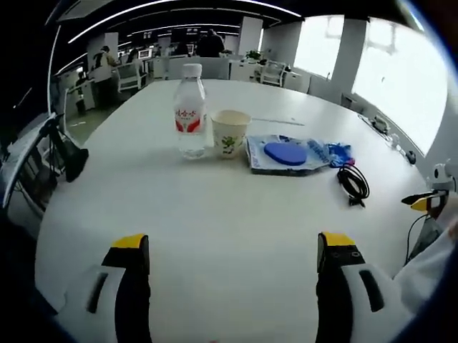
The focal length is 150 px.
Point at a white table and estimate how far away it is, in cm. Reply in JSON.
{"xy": [214, 207], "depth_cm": 22.1}
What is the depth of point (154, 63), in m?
3.09
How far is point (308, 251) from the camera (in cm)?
18.1
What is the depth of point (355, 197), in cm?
25.0
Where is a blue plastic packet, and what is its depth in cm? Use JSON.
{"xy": [340, 154], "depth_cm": 36.7}
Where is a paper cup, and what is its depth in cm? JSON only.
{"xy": [229, 133], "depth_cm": 25.4}
